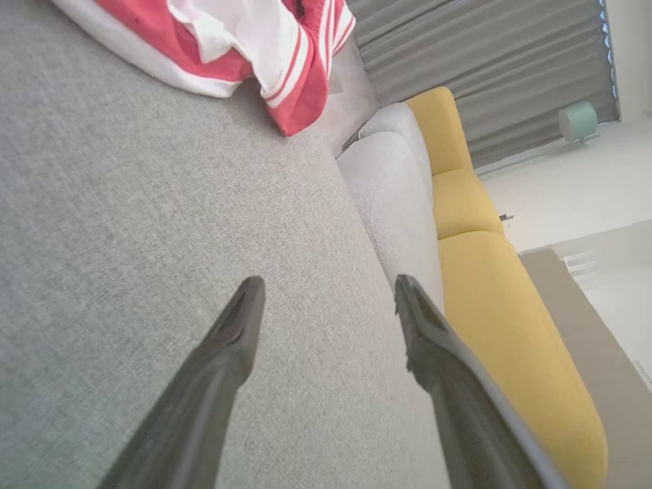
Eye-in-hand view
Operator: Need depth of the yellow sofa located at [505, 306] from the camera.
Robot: Roughly 109 centimeters.
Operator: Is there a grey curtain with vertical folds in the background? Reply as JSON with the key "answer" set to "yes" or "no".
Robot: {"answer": "yes"}
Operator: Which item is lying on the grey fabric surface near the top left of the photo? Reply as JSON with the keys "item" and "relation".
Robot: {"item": "red and white striped cloth", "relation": "on the grey fabric surface"}
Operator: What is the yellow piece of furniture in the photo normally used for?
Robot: sitting on
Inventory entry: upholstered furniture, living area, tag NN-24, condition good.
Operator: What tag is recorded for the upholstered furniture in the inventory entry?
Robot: NN-24
